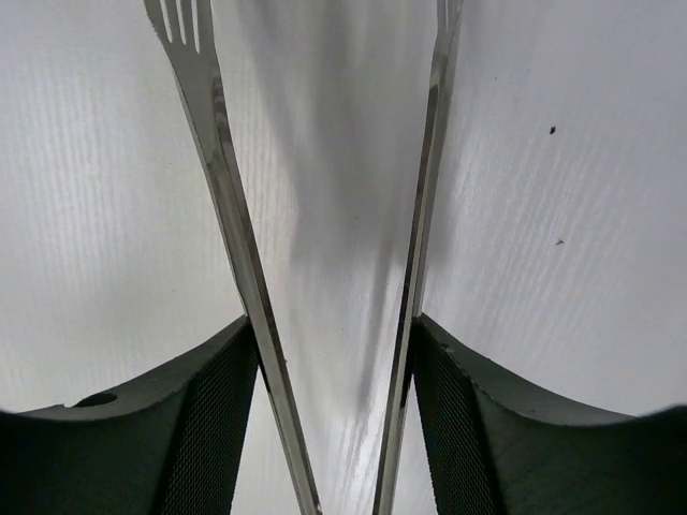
pixel (627,185) vs pixel (393,458) closest - Pixel (627,185)
pixel (155,227) vs pixel (554,395) closest - Pixel (554,395)
pixel (340,443) vs pixel (587,135) closest - Pixel (587,135)
range to pixel (177,15) - 134 millimetres
d(pixel (177,15), pixel (155,227)) - 77 millimetres
